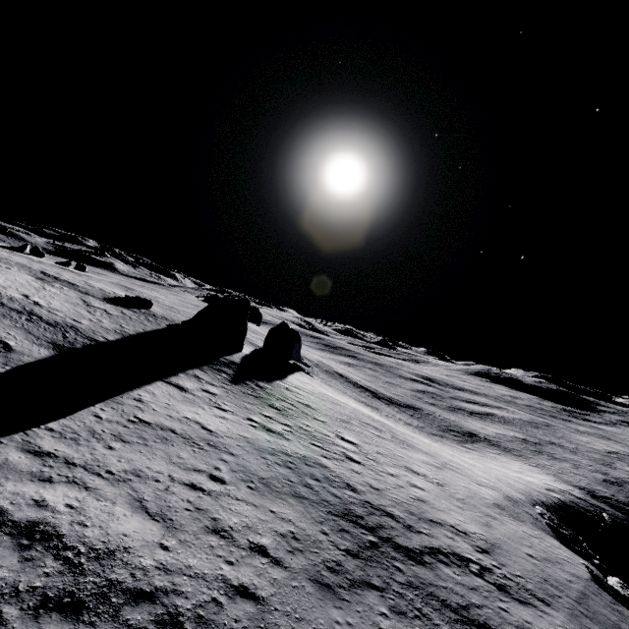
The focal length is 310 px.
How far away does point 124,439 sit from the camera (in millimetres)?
12383

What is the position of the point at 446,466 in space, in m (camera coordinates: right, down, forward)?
(10.72, 12.31, 25.50)

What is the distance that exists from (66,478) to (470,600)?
13.4 m

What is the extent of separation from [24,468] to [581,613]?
19.9 metres

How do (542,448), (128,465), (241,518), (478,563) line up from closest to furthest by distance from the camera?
(241,518) → (128,465) → (478,563) → (542,448)

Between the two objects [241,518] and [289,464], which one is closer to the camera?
[241,518]

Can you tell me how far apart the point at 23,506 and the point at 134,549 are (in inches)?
123

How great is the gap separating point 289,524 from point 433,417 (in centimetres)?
7242

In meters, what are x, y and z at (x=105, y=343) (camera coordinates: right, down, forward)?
(-14.73, 2.05, 22.19)

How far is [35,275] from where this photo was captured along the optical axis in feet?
108

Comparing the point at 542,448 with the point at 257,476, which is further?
the point at 542,448

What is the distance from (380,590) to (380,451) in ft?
41.1

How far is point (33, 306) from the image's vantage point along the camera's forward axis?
22922mm

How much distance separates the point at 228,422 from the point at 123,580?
1011 centimetres

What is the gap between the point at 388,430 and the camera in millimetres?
31609

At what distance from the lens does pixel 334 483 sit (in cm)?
1463

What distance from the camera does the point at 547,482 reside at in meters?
49.1

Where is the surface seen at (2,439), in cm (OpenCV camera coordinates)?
(-998, 401, 1006)

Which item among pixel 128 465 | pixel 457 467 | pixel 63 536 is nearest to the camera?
pixel 63 536

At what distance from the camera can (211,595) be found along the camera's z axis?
7.48 meters

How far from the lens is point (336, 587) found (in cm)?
897

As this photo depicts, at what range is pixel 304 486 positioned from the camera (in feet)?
44.3
